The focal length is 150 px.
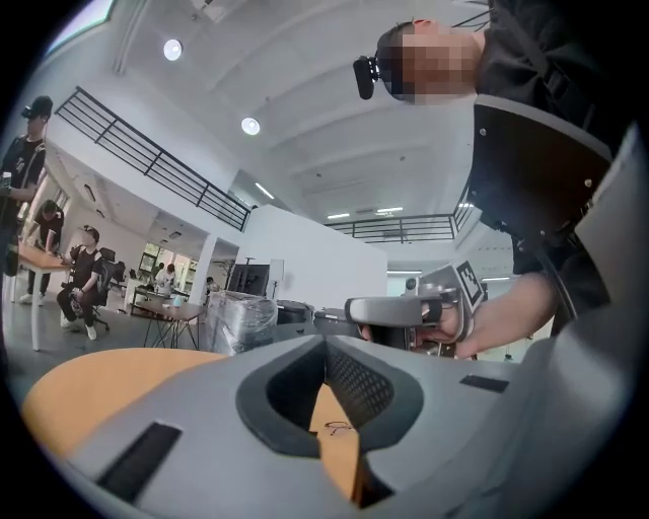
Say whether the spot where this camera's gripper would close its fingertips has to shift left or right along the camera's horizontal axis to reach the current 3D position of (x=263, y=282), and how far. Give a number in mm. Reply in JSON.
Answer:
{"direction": "left", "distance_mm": 1503}

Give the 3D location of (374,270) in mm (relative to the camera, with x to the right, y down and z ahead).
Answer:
(1053, 300, 3073)

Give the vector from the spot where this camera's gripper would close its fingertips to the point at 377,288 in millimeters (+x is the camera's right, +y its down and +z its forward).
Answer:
(1065, 601, 2809)

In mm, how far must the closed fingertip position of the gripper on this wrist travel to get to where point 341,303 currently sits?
3116

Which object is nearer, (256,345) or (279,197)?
(256,345)

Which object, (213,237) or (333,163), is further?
(333,163)

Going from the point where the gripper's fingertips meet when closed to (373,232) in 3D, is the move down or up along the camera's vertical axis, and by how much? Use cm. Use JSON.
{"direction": "up", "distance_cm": 93.2}

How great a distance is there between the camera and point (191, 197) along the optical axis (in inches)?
149.41

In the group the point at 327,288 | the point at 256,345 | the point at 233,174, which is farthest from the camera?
the point at 233,174

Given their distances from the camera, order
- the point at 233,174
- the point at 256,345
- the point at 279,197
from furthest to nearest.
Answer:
the point at 279,197 > the point at 233,174 > the point at 256,345

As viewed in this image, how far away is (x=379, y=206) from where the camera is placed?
26.796 feet

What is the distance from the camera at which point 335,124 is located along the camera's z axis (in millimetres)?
4562

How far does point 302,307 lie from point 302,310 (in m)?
0.055

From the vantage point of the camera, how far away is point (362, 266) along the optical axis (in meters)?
3.190

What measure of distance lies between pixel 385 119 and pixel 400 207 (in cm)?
486.5

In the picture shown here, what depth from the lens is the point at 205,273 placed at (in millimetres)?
4222

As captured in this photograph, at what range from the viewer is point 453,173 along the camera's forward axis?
508.5cm

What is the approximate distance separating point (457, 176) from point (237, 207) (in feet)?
31.892

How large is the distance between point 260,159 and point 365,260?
6426 mm

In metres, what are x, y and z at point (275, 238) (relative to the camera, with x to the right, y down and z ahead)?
(-1.494, -0.524, 4.553)

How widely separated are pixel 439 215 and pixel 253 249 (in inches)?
258.60

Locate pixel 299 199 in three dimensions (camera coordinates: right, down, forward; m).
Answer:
(-1.434, -3.345, 8.642)

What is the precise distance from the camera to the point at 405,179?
6196mm

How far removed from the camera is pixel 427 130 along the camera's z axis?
393.2 cm

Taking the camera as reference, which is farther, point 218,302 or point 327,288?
point 327,288

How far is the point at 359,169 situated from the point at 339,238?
179.71 inches

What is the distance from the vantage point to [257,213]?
553.1 centimetres
